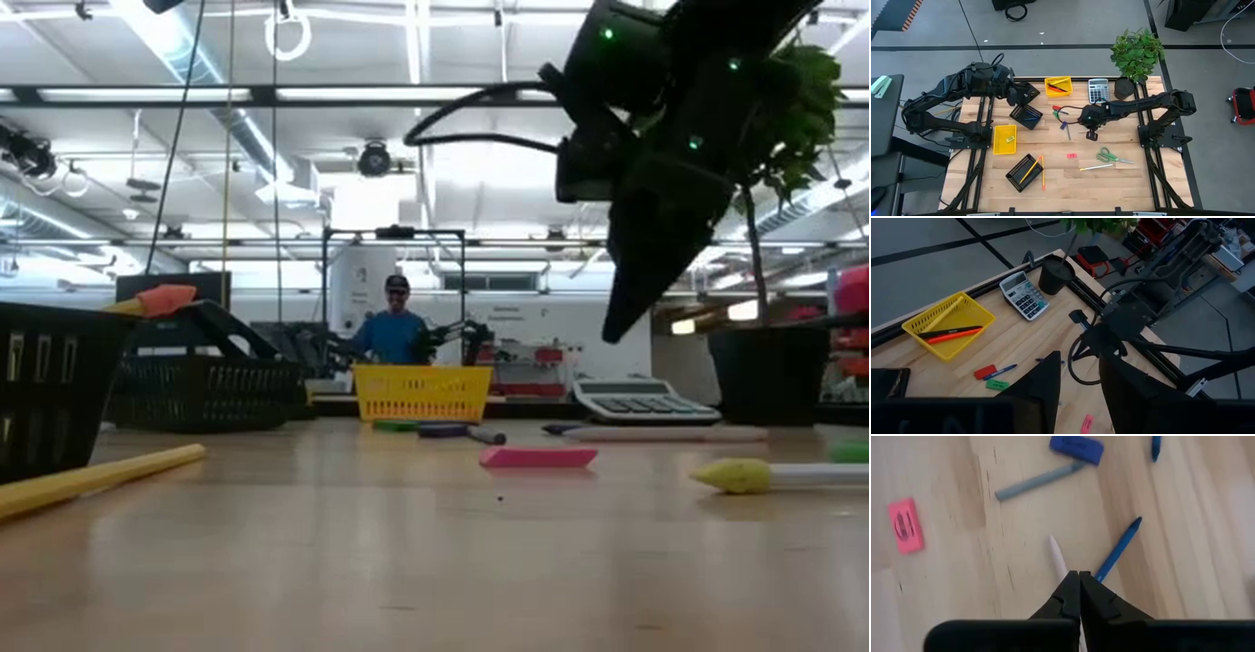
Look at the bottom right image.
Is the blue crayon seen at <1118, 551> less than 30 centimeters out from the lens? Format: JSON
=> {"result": true}
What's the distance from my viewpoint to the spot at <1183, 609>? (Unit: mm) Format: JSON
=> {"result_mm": 176}
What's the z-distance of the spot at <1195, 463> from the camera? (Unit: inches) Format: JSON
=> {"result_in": 7.3}
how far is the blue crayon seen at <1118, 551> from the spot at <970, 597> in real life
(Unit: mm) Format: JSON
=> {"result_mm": 140}
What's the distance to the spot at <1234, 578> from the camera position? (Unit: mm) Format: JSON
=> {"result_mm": 178}
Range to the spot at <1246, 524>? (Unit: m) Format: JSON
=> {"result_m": 0.182}
